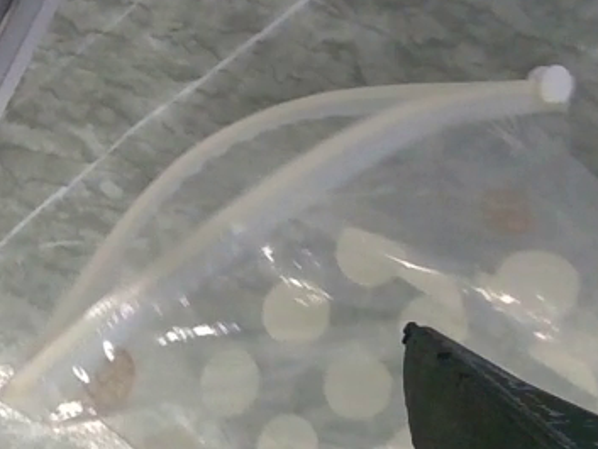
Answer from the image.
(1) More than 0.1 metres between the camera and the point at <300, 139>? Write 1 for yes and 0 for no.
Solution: 1
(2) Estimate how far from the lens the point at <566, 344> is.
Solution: 0.326 metres
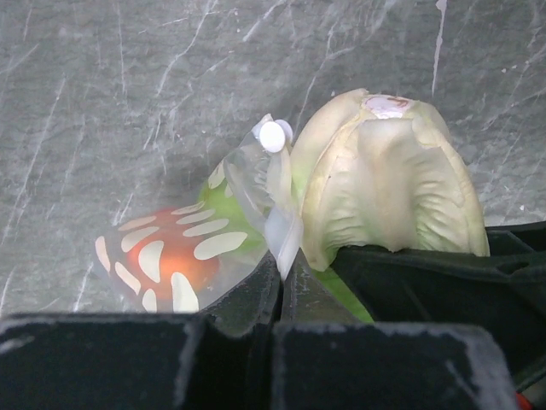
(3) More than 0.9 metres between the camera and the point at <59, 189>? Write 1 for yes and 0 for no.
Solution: 0
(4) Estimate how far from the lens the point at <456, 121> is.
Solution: 0.364 metres
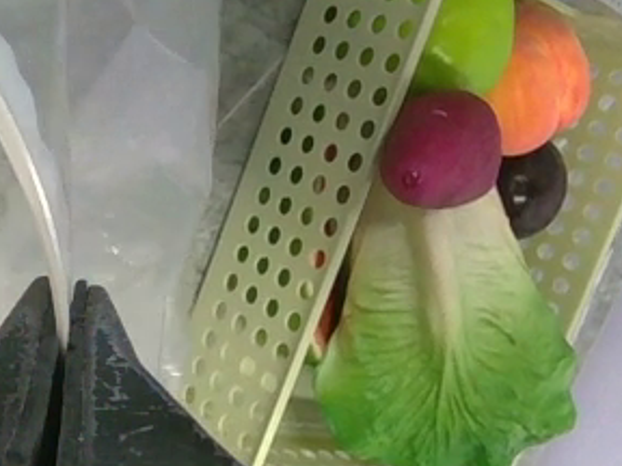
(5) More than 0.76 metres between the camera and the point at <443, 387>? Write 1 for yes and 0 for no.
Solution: 0
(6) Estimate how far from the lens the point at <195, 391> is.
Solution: 0.454 metres
